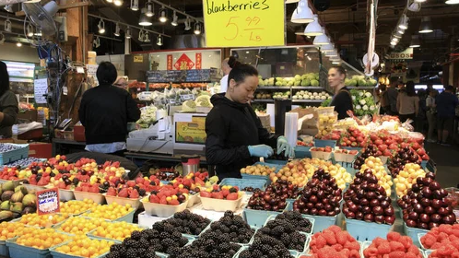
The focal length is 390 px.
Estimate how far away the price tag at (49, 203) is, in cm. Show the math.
Edges: (48, 188), (47, 214)
Physical size ~ 15.2 cm
Size in the image = sqrt((48 - 47)**2 + (214 - 188)**2) = 26 px
Depth = focal length * physical size / size in the image = 390 * 15.2 / 26 = 228.0 cm
